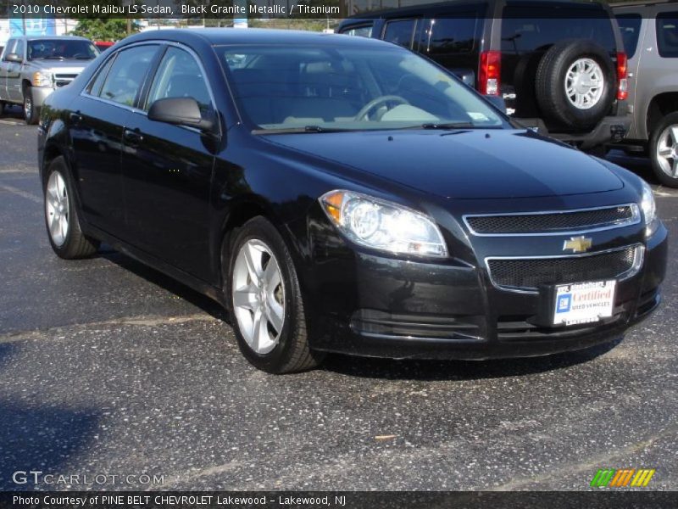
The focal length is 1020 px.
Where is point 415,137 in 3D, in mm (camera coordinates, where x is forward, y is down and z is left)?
(5051, -581, -380)

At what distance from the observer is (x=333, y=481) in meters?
3.54

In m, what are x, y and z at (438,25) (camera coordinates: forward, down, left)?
(10.62, -2.39, -1.04)

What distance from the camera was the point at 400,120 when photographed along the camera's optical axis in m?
5.40

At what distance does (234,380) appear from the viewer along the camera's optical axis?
15.0ft

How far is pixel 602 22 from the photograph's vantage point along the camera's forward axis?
10.4 m

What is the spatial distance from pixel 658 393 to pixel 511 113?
18.8ft

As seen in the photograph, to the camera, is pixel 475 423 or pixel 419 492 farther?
pixel 475 423

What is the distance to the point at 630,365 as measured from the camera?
15.9 feet

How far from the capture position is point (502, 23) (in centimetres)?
986

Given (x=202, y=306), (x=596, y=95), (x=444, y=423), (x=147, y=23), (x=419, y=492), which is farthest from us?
(x=147, y=23)

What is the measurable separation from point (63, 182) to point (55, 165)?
0.18 metres

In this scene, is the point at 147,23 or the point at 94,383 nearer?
the point at 94,383

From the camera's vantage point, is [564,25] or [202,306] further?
[564,25]

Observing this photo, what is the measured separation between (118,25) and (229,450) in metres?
44.2

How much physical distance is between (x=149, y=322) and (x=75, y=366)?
2.61 feet

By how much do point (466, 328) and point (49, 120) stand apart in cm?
411

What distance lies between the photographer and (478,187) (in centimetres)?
430

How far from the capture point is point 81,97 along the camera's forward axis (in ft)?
22.2

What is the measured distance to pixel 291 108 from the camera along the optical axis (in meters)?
5.20

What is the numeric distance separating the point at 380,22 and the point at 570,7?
7.43 feet

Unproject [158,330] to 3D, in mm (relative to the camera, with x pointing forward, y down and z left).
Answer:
(5402, 402, 959)

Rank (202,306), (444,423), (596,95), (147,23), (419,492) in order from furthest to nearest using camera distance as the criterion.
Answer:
(147,23) → (596,95) → (202,306) → (444,423) → (419,492)
